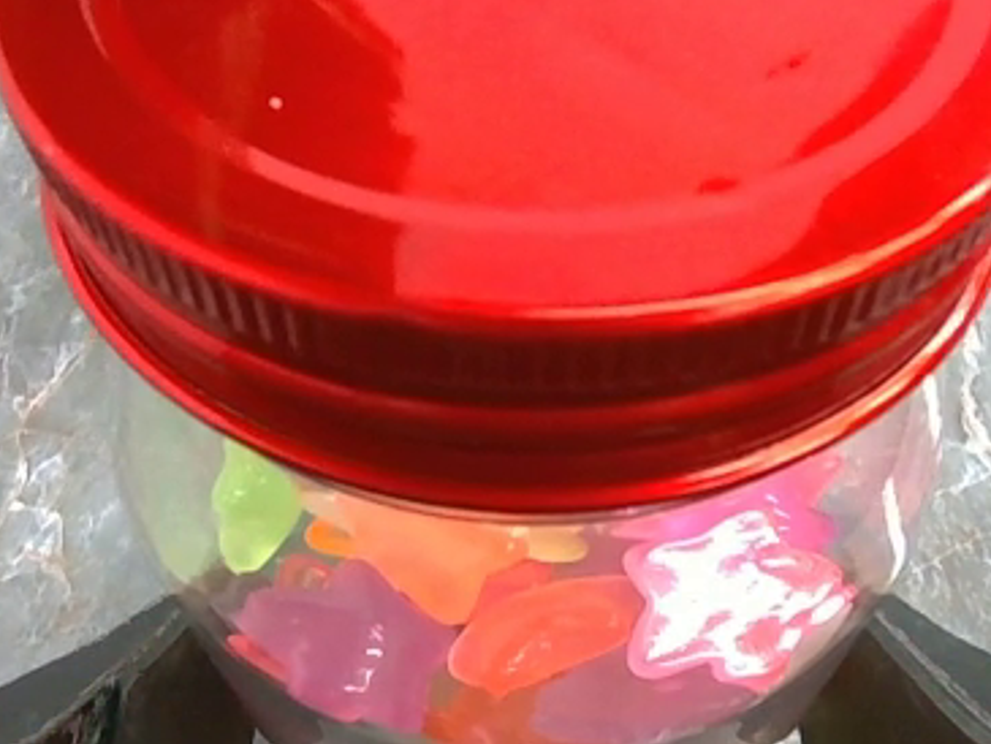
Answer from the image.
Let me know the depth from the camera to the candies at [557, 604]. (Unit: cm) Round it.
Close to 7 centimetres.

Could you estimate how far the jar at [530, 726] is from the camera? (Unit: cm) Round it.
The camera is 8 centimetres from the jar at [530, 726].

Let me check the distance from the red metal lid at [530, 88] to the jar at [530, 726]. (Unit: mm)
About 44 millimetres apart.

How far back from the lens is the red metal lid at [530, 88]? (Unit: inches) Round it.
2 inches.

